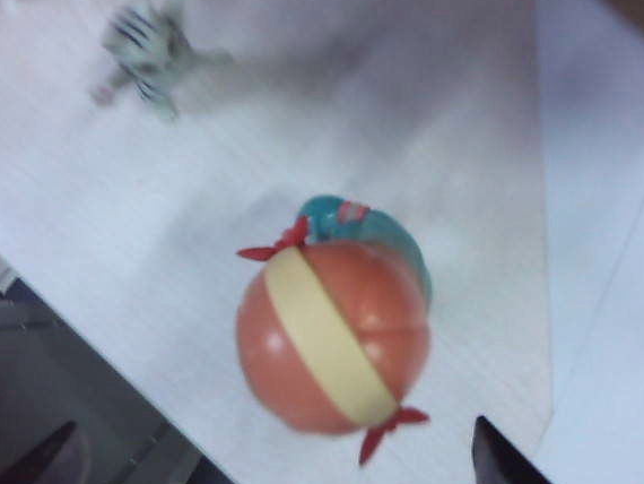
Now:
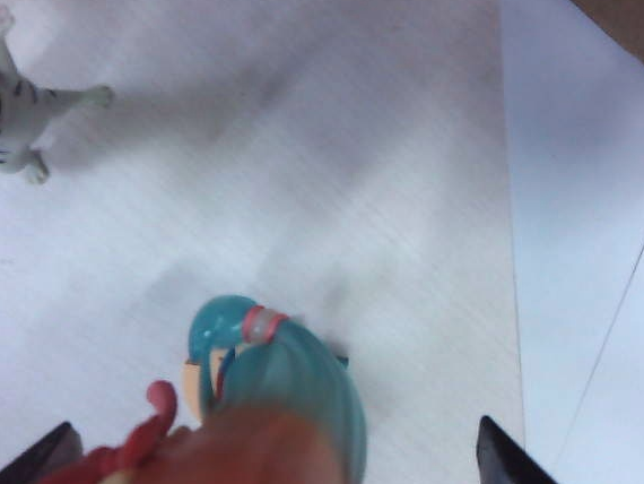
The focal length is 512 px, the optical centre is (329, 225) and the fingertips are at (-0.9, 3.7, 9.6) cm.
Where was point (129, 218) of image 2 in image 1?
[238, 152]
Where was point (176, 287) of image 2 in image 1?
[272, 206]
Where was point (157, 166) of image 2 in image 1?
[261, 112]
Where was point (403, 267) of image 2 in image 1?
[454, 198]
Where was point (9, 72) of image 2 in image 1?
[179, 27]
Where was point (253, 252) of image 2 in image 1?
[333, 181]
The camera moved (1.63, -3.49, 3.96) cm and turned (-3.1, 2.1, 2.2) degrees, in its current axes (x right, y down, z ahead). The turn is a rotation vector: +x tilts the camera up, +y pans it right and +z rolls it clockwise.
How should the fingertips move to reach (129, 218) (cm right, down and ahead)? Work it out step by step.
Same point in image 1: (238, 152)
Lens distortion: small
Corrected for the turn = (238, 152) rotated by (3.1, -2.1, -2.2) degrees = (214, 127)
Disparity in y = 127 - 218 = -91 px
Pixels from centre = 127 - 225 = -98 px
Depth = (focal length · move down - pixels from centre · move ahead) / disparity = (512 · (-3.49) - (-98) · 3.96) / (-91) = (-1786.88 - (-388.08)) / (-91) = -1398.8 / (-91) = 15.4 cm
Right of the camera = (x - centre x) · depth / focal length = (129 - 329) · 15.4 / 512 = -6.0 cm
Down from the camera = (y - centre y) · depth / focal length = (218 - 225) · 15.4 / 512 = -0.2 cm
From the fingertips = (right, down, depth) - fingertips = (-6.0, -0.2, 15.4) - (-0.9, 3.7, 9.6) = (-5.1, -3.9, 5.8) cm
Between the fingers? no
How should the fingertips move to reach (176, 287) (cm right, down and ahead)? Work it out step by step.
Same point in image 1: (272, 206)
Lens distortion: small
Corrected for the turn = (272, 206) rotated by (3.1, -2.1, -2.2) degrees = (251, 181)
Disparity in y = 181 - 287 = -106 px
Pixels from centre = 181 - 225 = -44 px
Depth = (focal length · move down - pixels from centre · move ahead) / disparity = (512 · (-3.49) - (-44) · 3.96) / (-106) = (-1786.88 - (-174.24)) / (-106) = -1612.64 / (-106) = 15.2 cm
Right of the camera = (x - centre x) · depth / focal length = (176 - 329) · 15.2 / 512 = -4.5 cm
Down from the camera = (y - centre y) · depth / focal length = (287 - 225) · 15.2 / 512 = 1.8 cm
From the fingertips = (right, down, depth) - fingertips = (-4.5, 1.8, 15.2) - (-0.9, 3.7, 9.6) = (-3.6, -1.9, 5.6) cm
Between the fingers? no
